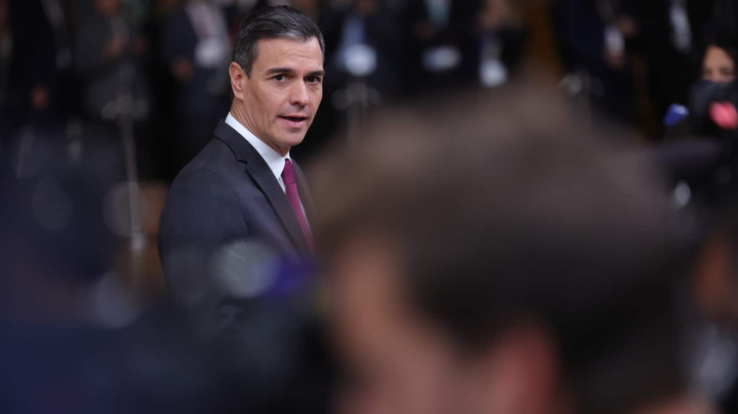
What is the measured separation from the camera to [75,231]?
2.07 m

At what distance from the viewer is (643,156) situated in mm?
2010

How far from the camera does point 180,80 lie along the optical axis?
581 inches

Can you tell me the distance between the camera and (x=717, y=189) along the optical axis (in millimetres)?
4078

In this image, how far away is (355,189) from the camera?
5.46 feet

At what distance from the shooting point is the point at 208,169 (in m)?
4.77

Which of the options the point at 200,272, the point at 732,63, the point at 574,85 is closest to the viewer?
the point at 200,272

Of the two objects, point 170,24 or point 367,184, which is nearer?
point 367,184

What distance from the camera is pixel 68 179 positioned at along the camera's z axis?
4.45 m

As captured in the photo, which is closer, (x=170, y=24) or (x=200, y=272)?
(x=200, y=272)

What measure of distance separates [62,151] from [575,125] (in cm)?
1090

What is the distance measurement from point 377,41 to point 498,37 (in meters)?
0.94

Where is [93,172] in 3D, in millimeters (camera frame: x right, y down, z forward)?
(-1564, -193, 11781)

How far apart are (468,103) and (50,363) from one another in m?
0.42

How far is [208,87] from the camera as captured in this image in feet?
46.6

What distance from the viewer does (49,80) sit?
14.0 m

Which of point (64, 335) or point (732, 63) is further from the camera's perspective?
point (732, 63)

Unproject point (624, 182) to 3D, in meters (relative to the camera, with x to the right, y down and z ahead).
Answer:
(0.20, -0.02, 1.66)

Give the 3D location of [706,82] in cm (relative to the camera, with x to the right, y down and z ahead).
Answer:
(99, -37, 611)

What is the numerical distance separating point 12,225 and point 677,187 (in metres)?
2.86

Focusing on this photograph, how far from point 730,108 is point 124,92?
918 centimetres

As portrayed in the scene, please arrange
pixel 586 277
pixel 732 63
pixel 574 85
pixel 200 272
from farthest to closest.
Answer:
pixel 574 85 > pixel 732 63 > pixel 200 272 > pixel 586 277

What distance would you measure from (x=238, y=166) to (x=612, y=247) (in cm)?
336
